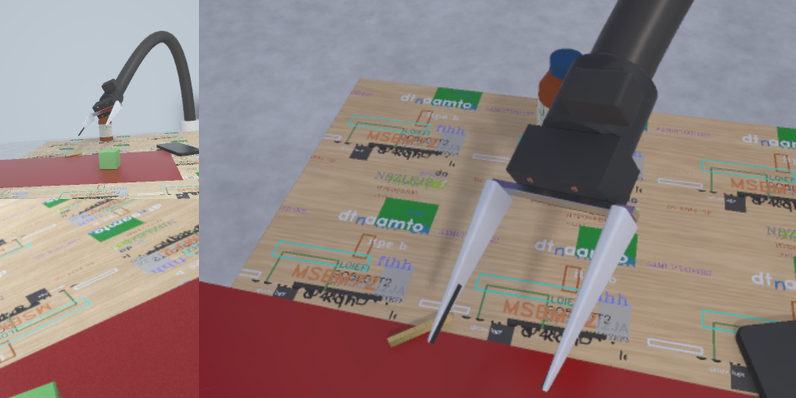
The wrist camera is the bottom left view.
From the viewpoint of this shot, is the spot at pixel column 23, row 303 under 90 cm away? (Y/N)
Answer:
Y
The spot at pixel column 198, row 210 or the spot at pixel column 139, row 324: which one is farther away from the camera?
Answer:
the spot at pixel column 198, row 210
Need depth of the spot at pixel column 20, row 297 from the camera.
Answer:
~44.8 cm
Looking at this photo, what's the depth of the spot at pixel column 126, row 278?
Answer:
~41.9 cm
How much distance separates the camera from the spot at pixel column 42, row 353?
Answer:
~35.7 cm
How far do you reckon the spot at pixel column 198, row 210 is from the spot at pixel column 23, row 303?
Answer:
~19.7 cm
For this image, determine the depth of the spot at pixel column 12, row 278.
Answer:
~49.2 cm
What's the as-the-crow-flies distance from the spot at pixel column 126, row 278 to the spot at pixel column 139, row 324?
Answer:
~7.5 cm
